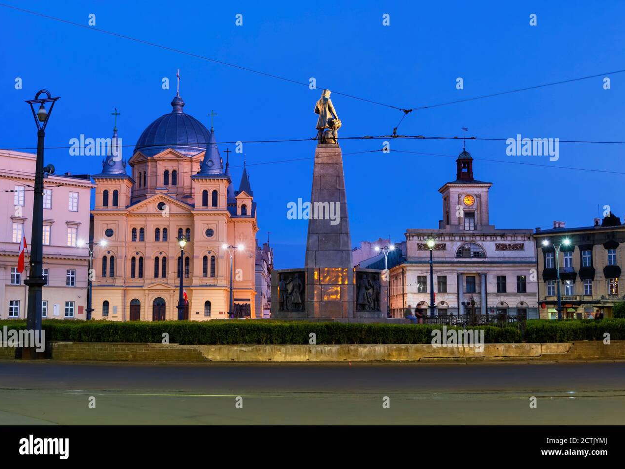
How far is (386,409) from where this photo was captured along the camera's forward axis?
1069cm

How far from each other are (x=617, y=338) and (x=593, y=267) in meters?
54.3

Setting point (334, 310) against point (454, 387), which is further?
point (334, 310)

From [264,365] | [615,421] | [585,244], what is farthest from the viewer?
[585,244]

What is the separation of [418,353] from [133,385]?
9470 millimetres

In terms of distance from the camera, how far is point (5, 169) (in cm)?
6447

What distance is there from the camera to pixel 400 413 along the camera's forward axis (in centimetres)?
1025

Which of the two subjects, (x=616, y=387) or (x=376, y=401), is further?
(x=616, y=387)

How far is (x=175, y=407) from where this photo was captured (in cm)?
1085

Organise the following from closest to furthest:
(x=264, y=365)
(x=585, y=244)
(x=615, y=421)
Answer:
1. (x=615, y=421)
2. (x=264, y=365)
3. (x=585, y=244)

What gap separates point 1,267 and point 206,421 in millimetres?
62219

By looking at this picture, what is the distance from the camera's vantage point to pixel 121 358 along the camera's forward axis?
2105cm

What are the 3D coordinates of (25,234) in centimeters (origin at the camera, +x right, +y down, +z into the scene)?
(-2800, 2, 6703)

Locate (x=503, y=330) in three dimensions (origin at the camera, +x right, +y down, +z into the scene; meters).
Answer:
(6.14, 3.09, 22.13)

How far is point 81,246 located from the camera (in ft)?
233

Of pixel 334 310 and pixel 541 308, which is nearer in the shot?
pixel 334 310

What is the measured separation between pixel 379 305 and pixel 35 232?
1202 cm

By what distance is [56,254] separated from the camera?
226ft

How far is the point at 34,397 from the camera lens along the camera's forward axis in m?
12.3

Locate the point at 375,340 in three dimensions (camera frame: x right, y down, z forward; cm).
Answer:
(196, 328, 2126)

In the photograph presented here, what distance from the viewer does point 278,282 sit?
81.8 ft

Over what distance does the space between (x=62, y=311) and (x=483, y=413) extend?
220 ft

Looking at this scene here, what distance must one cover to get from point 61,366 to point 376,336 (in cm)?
939
